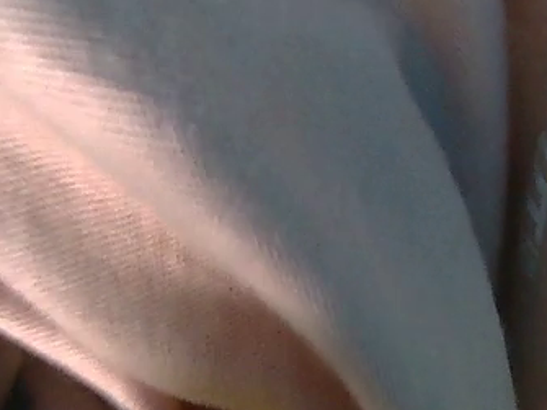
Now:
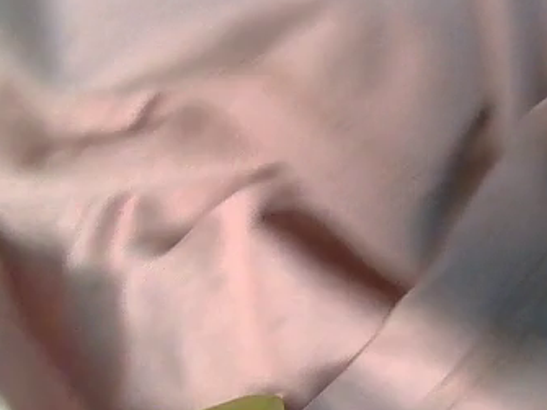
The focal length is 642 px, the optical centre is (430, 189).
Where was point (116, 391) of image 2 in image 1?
out of view
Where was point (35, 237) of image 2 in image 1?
out of view
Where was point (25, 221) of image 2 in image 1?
out of view
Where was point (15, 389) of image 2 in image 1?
out of view
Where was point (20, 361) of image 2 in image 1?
out of view
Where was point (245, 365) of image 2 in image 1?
out of view
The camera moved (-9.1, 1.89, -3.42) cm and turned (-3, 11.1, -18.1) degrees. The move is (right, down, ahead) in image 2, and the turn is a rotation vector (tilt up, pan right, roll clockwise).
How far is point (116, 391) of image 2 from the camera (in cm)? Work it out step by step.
Same point in image 1: out of view, so can't triangulate
Depth by eye ≈ 17.4 cm
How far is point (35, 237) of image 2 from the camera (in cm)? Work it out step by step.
Same point in image 1: out of view, so can't triangulate
Depth by eye ≈ 17.4 cm
